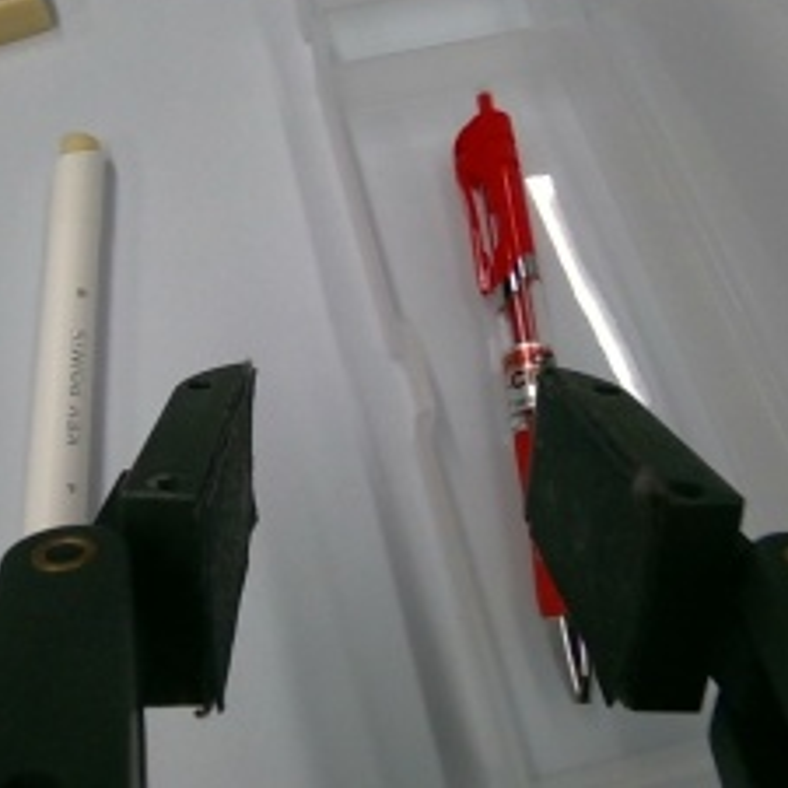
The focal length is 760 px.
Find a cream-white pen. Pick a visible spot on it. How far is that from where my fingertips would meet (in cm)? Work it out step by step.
Where the fingertips would meet: pixel (377, 412), depth ≈ 11.2 cm
Cream-white pen: pixel (57, 478), depth ≈ 16.3 cm
Forward = object depth - fingertip depth = 16.3 - 11.2 = 5.1 cm
Right of the fingertips ≈ -6.5 cm
Down from the fingertips ≈ 1.7 cm
Straight-line distance = √(forward² + right² + down²) = √(5.1² + (-6.5)² + 1.7²) = 8.4 cm
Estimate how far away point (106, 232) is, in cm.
20.0
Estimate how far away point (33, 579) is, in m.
0.064
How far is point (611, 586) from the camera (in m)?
0.077
